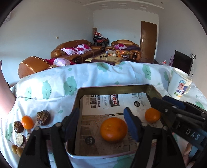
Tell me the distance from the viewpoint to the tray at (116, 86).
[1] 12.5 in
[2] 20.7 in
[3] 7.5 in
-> [3] 7.5 in
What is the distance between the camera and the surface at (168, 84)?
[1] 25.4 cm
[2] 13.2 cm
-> [1] 25.4 cm
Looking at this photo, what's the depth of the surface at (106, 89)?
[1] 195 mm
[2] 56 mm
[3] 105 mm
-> [1] 195 mm
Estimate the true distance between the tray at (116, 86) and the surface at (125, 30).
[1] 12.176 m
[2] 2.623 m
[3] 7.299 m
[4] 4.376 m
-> [4] 4.376 m
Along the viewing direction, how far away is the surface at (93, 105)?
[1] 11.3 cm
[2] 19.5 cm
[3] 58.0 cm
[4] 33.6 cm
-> [2] 19.5 cm
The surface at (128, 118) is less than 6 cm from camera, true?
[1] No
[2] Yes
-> [1] No
